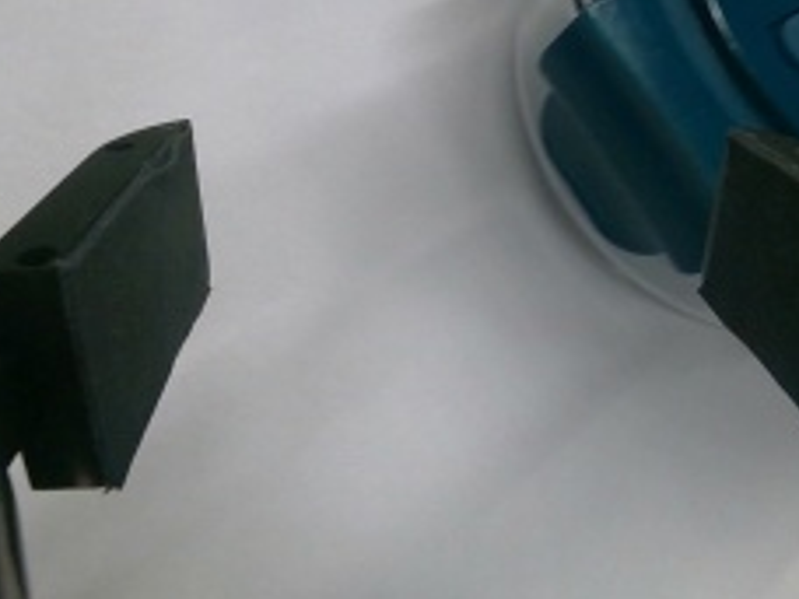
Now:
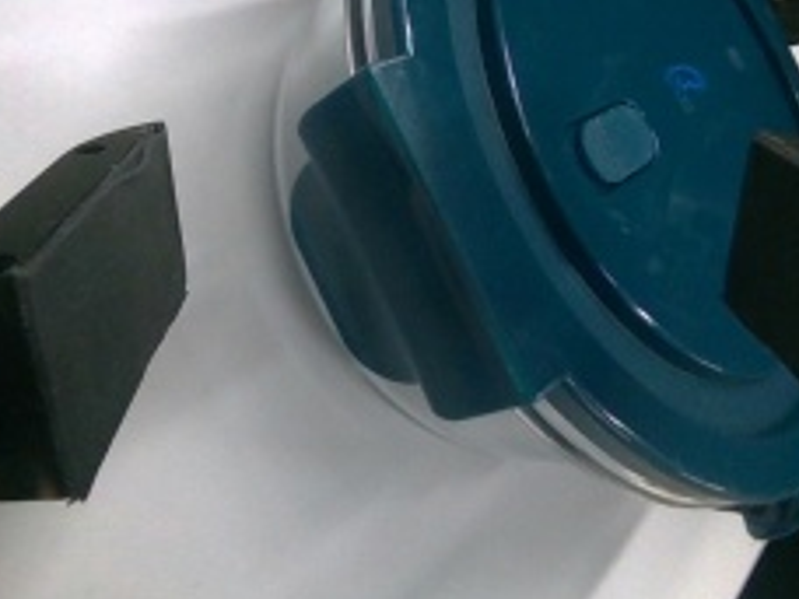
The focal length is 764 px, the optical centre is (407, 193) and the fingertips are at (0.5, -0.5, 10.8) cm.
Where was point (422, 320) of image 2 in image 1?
[661, 202]
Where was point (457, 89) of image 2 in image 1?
[661, 12]
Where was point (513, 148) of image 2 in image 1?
[719, 53]
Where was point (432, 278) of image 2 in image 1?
[663, 165]
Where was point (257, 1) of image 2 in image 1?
out of view
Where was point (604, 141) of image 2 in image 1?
out of view
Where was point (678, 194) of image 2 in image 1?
out of view
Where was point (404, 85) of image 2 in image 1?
[617, 16]
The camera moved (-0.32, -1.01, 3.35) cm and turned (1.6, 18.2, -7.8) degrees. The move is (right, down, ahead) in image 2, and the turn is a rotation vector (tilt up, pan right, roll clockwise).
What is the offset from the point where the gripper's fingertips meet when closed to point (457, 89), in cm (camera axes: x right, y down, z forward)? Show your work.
In image 1: (661, 12)
Lens distortion: small
With the camera's turn undone = (661, 12) rotated by (-1.6, -18.2, 7.8) degrees = (429, 62)
Disparity in x = 429 - 457 = -28 px
Pixels from centre = 429 - 407 = 22 px
Depth = (focal length * move right - pixels from centre * move ahead) / disparity = (764 * (-0.32) - 22 * 3.35) / (-28) = (-244.48 - 73.7) / (-28) = -318.18 / (-28) = 11.4 cm
Right of the camera = (x - centre x) * depth / focal length = (457 - 407) * 11.4 / 764 = 0.7 cm
Down from the camera = (y - centre y) * depth / focal length = (89 - 193) * 11.4 / 764 = -1.6 cm
From the fingertips = (right, down, depth) - fingertips = (0.7, -1.6, 11.4) - (0.5, -0.5, 10.8) = (0.2, -1.1, 0.6) cm
Would the fingertips close on that exact spot? maybe
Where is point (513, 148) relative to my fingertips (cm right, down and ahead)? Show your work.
In image 1: (719, 53)
Lens distortion: small
With the camera's turn undone = (719, 53) rotated by (-1.6, -18.2, 7.8) degrees = (474, 109)
Disparity in x = 474 - 513 = -39 px
Pixels from centre = 474 - 407 = 67 px
Depth = (focal length * move right - pixels from centre * move ahead) / disparity = (764 * (-0.32) - 67 * 3.35) / (-39) = (-244.48 - 224.45) / (-39) = -468.93 / (-39) = 12.0 cm
Right of the camera = (x - centre x) * depth / focal length = (513 - 407) * 12.0 / 764 = 1.7 cm
Down from the camera = (y - centre y) * depth / focal length = (148 - 193) * 12.0 / 764 = -0.7 cm
From the fingertips = (right, down, depth) - fingertips = (1.7, -0.7, 12.0) - (0.5, -0.5, 10.8) = (1.2, -0.2, 1.2) cm
Would the fingertips close on that exact spot? maybe
